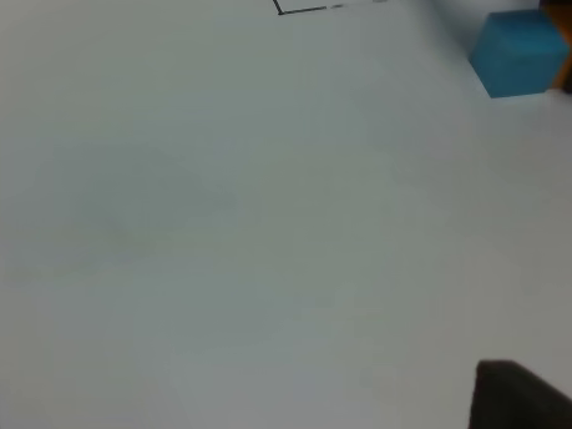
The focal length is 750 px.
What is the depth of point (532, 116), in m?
0.484
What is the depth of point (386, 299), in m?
0.392
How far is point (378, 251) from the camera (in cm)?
41.1
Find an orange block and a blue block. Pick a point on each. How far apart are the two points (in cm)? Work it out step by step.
Orange block: at (571, 19), depth ≈ 47.4 cm
Blue block: at (521, 50), depth ≈ 46.3 cm
Gap in the image plane ≈ 4.1 cm
Depth gap = 47.4 - 46.3 = 1.1 cm
Total distance = √(gap in the image plane² + depth gap²) = √(4.1² + 1.1²) = 4.2 cm
